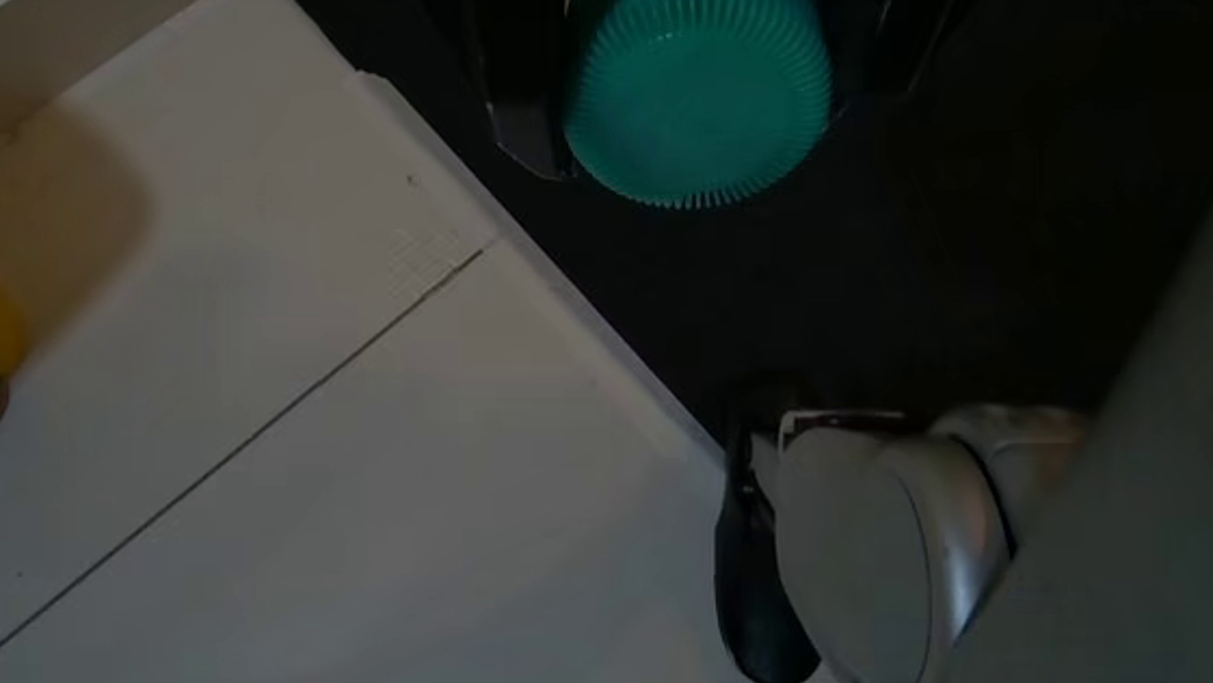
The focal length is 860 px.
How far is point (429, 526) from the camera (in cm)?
54.7
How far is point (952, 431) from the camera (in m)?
0.234
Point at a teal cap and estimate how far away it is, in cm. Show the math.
Pixel: (699, 96)
Edge pixels: (576, 61), (827, 61)
Size in the image = 827 - 576 = 251 px
Actual size: about 2.4 cm
Distance = focal length * actual size / size in the image = 860 * 2.4 / 251 = 8.2 cm
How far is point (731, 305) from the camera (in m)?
0.599
